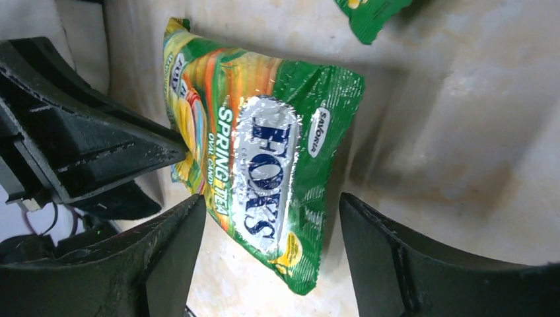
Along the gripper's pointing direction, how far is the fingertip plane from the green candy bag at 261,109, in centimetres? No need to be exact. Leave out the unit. 2
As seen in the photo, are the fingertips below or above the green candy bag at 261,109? below
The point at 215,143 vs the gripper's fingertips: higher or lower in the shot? higher
